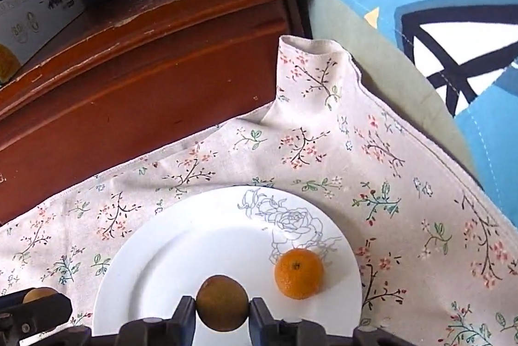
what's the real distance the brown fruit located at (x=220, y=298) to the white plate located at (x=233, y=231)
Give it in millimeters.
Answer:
about 150 mm
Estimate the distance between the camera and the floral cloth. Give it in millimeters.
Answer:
about 184 mm
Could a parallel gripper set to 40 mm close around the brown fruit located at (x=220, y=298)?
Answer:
yes
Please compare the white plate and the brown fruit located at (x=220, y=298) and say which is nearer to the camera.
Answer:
the brown fruit
